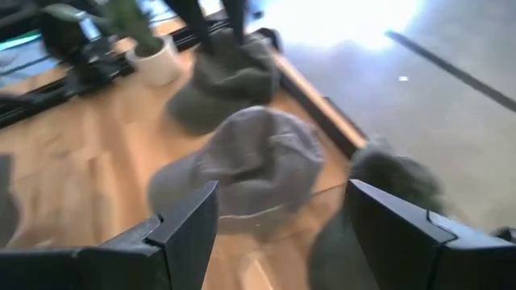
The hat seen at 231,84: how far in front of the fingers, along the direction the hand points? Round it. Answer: Roughly 40 cm.
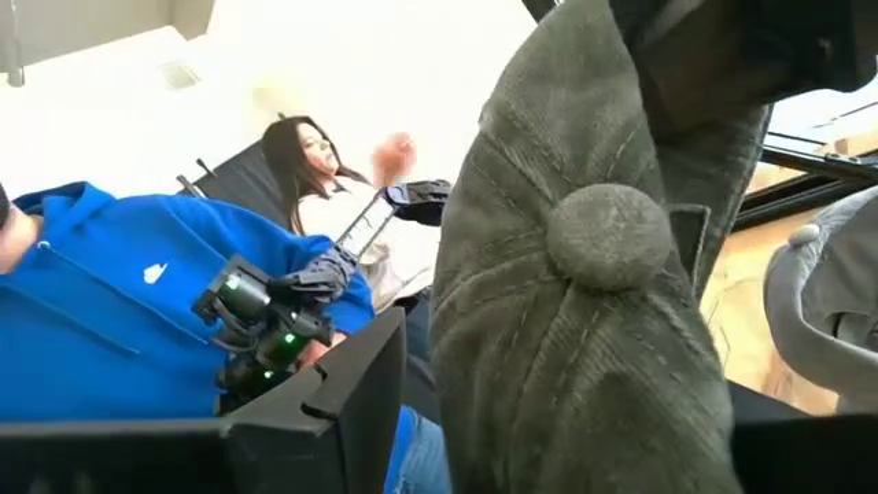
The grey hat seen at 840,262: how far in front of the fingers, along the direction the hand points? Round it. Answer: Roughly 19 cm.
